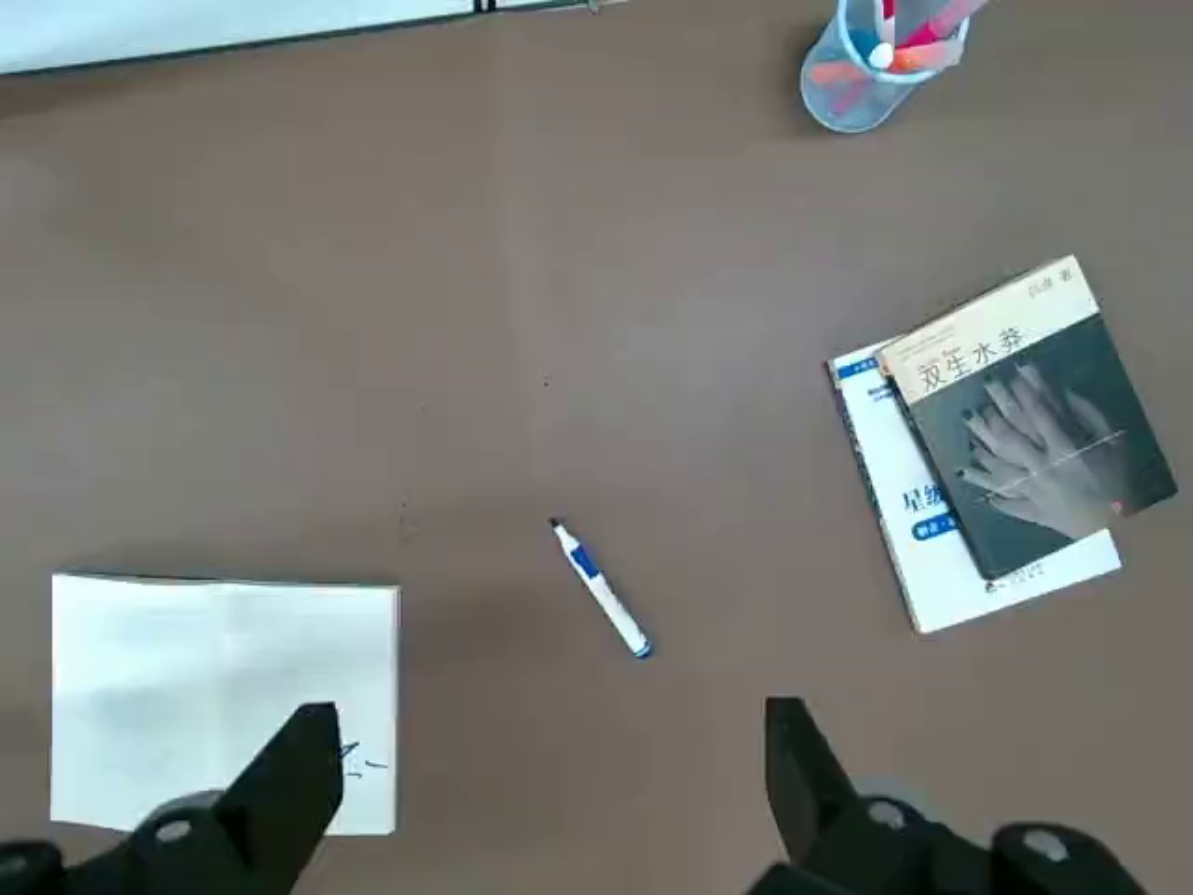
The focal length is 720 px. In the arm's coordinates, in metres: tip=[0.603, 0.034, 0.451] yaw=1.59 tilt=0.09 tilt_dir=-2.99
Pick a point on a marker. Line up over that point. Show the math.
Marker: pixel (573, 549)
Where the gripper would land: (597, 501)
Gap right in the picture: about -0.021 m
Gap up in the picture: about -0.038 m
Picture right, in the arm's axes = (cos(yaw), sin(yaw)) = (cos(1.59), sin(1.59)) = (-0.019, 1.000)
Picture up, in the arm's axes = (-sin(yaw), cos(yaw)) = (-1.000, -0.019)
Move = gap right * picture right + gap up * picture up = -0.021 * (-0.019, 1.000) + (-0.038) * (-1.000, -0.019) = (0.038, -0.020) m
Goal = tip + move = (0.603, 0.034) + (0.038, -0.020) = (0.641, 0.014) m
Distance to move = sqrt(0.038^2 + (-0.020)^2) = 0.043 m
Lined up already (within 0.02 m)? 0.043 >= 0.02, so no
